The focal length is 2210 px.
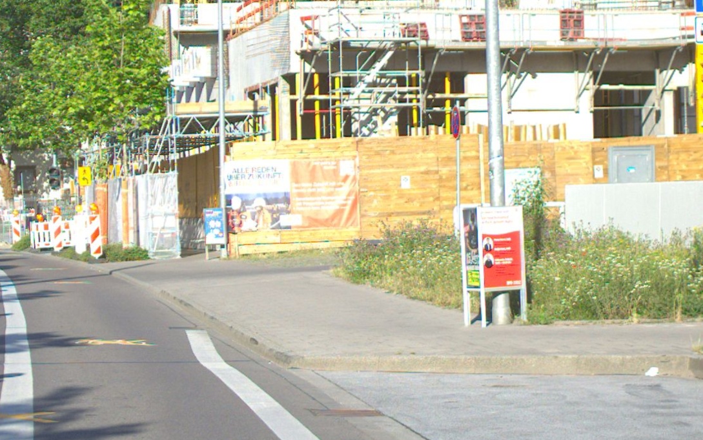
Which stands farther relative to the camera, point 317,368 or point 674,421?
point 317,368

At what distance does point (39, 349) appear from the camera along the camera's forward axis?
73.7ft

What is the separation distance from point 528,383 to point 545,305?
227 inches

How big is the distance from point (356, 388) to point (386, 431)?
10.9 ft

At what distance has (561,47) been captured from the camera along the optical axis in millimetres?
74211

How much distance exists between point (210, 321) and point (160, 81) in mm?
32850

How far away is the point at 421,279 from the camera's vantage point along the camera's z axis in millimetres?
31102

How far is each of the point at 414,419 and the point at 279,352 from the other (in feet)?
22.8

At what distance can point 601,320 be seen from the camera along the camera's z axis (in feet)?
75.7

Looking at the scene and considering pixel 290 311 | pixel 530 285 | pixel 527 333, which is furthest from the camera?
pixel 290 311

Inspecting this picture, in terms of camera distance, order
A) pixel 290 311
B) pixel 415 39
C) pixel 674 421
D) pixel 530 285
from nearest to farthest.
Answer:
pixel 674 421 → pixel 530 285 → pixel 290 311 → pixel 415 39

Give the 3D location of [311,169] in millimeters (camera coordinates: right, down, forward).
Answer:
(-975, -1228, 54235)

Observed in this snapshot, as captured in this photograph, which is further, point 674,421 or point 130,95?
point 130,95

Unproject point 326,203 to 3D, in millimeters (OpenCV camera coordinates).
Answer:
(-623, -389, 54255)

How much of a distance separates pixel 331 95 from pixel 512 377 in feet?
174

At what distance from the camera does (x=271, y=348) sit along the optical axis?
75.6ft

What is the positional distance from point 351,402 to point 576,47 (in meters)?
58.2

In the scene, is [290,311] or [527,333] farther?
[290,311]

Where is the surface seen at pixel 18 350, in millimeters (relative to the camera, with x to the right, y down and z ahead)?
(-3373, 1312, 22300)

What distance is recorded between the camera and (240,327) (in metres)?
26.4

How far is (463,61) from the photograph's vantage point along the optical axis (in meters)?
72.8

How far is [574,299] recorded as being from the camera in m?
24.1

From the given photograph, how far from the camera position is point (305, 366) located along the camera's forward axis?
20.4 meters
